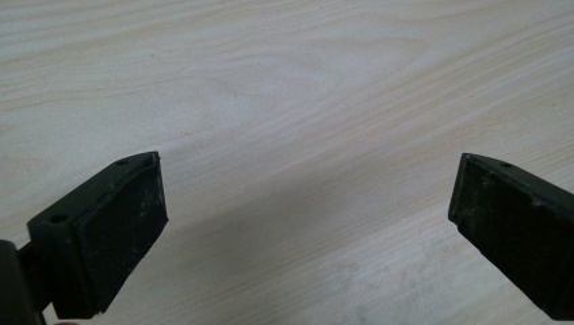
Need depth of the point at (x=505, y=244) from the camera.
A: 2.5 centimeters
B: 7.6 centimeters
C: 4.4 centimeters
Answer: B: 7.6 centimeters
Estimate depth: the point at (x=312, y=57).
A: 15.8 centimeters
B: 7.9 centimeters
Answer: A: 15.8 centimeters
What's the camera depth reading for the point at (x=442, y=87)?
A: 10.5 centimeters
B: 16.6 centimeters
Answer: B: 16.6 centimeters
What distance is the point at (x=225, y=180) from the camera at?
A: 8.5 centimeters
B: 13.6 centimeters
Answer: B: 13.6 centimeters
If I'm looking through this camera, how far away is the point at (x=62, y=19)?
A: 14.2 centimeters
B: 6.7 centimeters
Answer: A: 14.2 centimeters
